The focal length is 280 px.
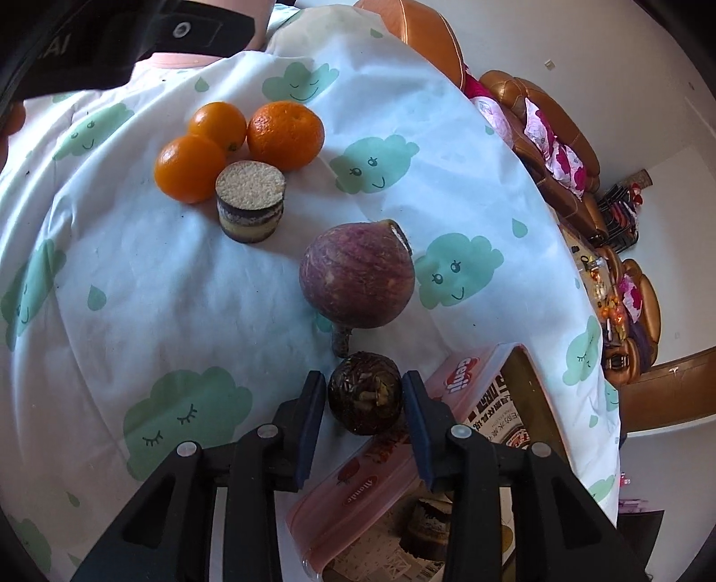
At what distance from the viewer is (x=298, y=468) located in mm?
66

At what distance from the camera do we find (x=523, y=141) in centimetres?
135.5

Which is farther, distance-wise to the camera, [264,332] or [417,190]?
[417,190]

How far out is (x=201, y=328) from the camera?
0.11 meters

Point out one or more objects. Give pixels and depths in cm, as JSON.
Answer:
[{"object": "purple round fruit", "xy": [356, 273], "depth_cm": 10.0}, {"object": "open pink box", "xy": [358, 493], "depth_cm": 9.0}, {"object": "cloud-print cloth", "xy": [134, 291], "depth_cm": 9.6}, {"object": "small dark fruit", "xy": [365, 399], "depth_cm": 10.4}]

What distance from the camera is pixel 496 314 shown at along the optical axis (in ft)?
0.55

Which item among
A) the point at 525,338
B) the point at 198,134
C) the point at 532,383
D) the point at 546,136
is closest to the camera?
the point at 198,134

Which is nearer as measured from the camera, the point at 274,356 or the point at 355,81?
the point at 274,356

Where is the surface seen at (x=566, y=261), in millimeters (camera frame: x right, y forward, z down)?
(148, 156, -34)

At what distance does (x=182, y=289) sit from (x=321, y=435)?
9.4 centimetres

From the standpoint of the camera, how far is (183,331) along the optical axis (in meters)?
0.10

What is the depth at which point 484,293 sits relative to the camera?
168 millimetres

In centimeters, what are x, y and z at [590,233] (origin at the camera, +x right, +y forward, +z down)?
(249.7, 212.4, -82.0)

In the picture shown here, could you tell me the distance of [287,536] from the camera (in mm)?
94

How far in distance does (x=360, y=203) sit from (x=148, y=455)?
18.2 centimetres

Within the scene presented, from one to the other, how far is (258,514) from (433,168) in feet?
0.65

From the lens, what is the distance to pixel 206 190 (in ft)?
0.36

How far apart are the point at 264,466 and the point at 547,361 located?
188 millimetres
